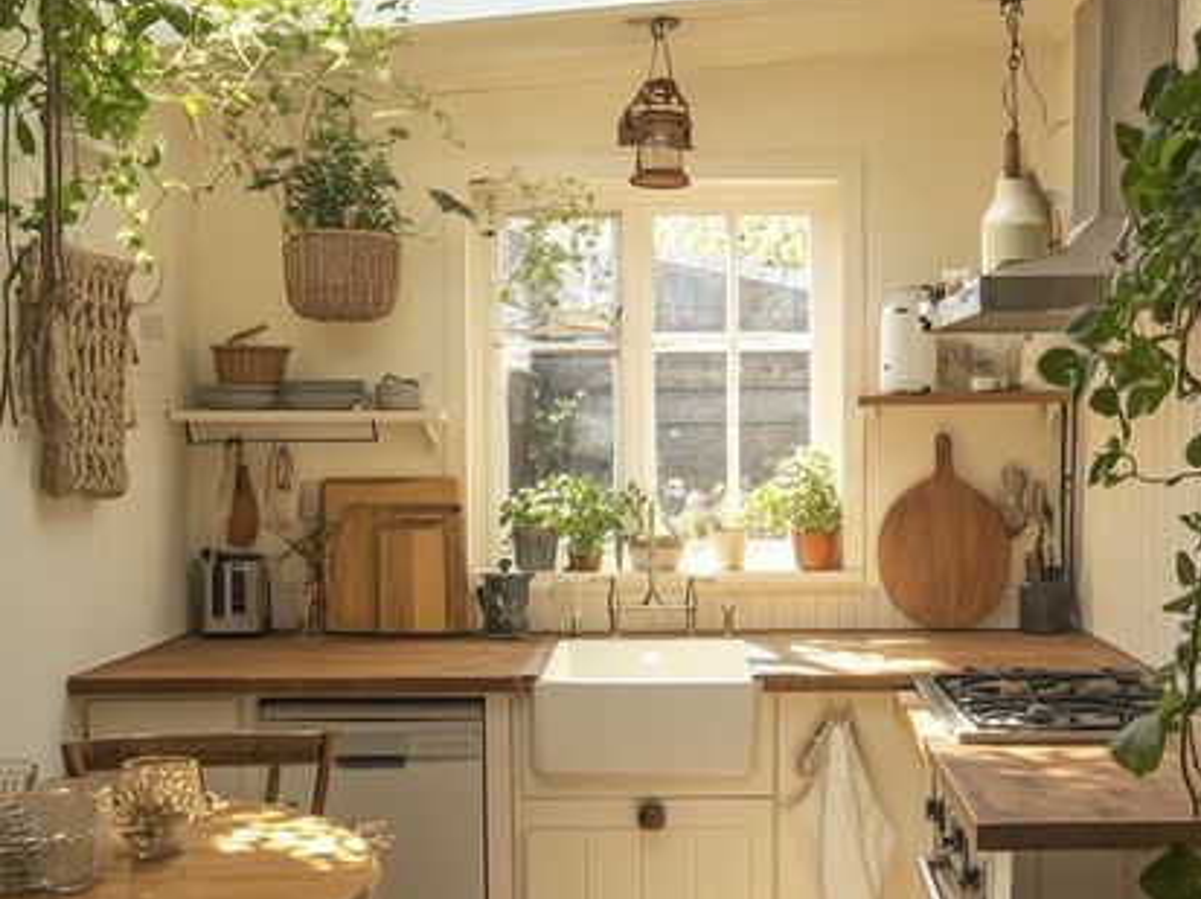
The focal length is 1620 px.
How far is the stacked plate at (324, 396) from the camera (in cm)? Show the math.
Endpoints: (280, 394), (369, 394)
Physical span: about 21.9 cm
Span in pixels = 369 - 280 = 89 px
Depth = focal length * physical span / span in pixels = 1620 * 21.9 / 89 = 398.6 cm
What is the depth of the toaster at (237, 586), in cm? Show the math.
Endpoints: (232, 549), (232, 637)
Physical span: about 21.8 cm
Span in pixels = 637 - 549 = 88 px
Depth = focal length * physical span / span in pixels = 1620 * 21.8 / 88 = 401.3 cm
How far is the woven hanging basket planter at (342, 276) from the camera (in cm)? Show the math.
Endpoints: (282, 273), (401, 273)
Physical span: about 28.4 cm
Span in pixels = 401 - 282 = 119 px
Depth = focal length * physical span / span in pixels = 1620 * 28.4 / 119 = 386.6 cm
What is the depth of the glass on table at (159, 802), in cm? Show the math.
Endpoints: (158, 755), (158, 861)
Physical span: about 15.1 cm
Span in pixels = 861 - 755 = 106 px
Depth = focal length * physical span / span in pixels = 1620 * 15.1 / 106 = 230.8 cm
